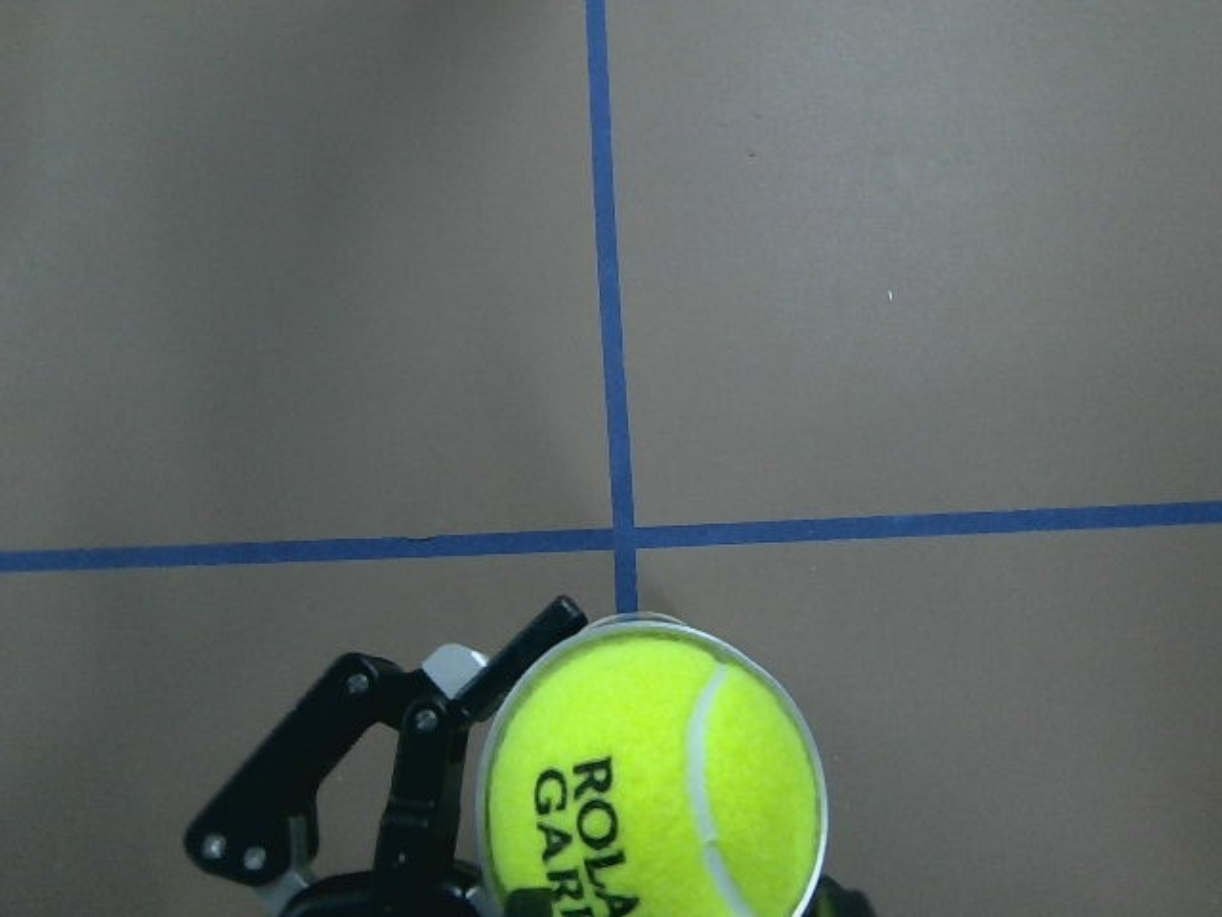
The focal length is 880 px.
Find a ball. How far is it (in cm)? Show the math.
Position in the image: (652, 782)
Opposite edges: (484, 767), (820, 767)
Size in the image = 820 - 484 = 336 px
True size ≈ 6.9 cm
Distance = focal length · true size / size in the image = 880 · 6.9 / 336 = 18.1 cm
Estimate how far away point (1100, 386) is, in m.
0.407
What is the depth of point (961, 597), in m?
0.395
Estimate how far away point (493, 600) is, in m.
0.405
